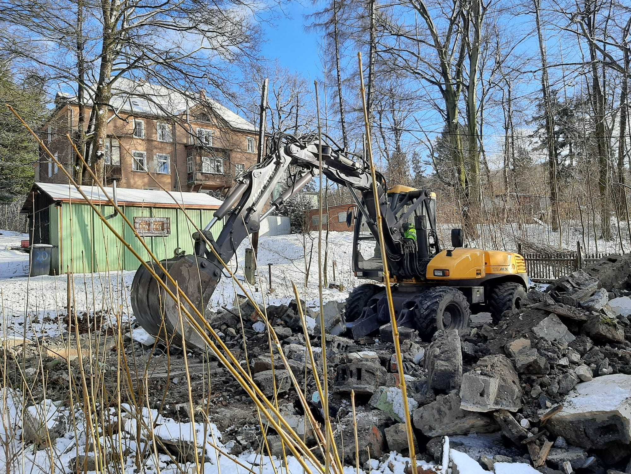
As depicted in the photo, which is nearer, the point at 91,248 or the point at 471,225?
the point at 91,248

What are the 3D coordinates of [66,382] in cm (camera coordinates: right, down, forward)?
(-238, 139, 438)

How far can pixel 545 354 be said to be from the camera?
168 inches

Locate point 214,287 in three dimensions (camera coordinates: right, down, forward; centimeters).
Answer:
(-115, 57, 523)

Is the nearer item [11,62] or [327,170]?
[327,170]

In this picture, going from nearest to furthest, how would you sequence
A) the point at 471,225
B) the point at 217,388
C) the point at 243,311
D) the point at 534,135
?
the point at 217,388 → the point at 243,311 → the point at 471,225 → the point at 534,135

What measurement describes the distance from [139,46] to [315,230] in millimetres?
11231

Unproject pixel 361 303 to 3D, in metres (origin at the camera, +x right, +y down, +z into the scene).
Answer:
(0.80, 1.16, 7.98)

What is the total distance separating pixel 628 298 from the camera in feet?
22.4

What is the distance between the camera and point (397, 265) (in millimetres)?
7539

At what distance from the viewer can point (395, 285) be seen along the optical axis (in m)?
7.91

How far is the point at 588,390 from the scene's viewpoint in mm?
3543

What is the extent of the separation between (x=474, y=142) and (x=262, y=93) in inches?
376

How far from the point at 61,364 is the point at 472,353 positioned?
4.59m

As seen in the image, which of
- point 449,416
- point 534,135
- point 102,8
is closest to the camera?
point 449,416

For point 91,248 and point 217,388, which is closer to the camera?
point 91,248

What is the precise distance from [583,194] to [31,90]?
813 inches

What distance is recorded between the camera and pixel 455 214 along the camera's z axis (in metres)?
16.4

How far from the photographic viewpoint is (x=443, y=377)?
387 cm

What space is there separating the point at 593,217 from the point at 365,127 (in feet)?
61.3

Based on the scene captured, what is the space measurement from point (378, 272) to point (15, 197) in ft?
103

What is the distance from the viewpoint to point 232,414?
3916 mm

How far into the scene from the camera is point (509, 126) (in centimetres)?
2170
